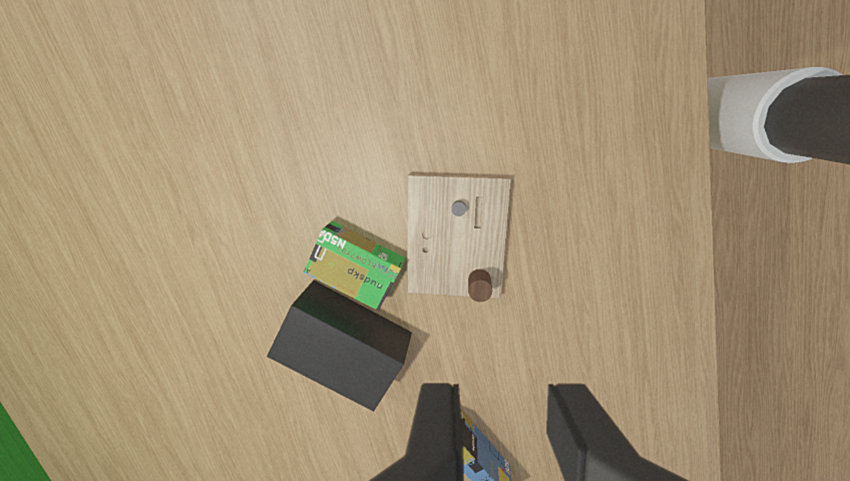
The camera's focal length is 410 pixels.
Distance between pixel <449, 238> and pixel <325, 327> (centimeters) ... 17.6
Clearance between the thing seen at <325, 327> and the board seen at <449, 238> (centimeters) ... 5.3
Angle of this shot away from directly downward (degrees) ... 19
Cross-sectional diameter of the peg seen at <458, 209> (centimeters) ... 1.7
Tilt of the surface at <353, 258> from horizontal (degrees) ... 0
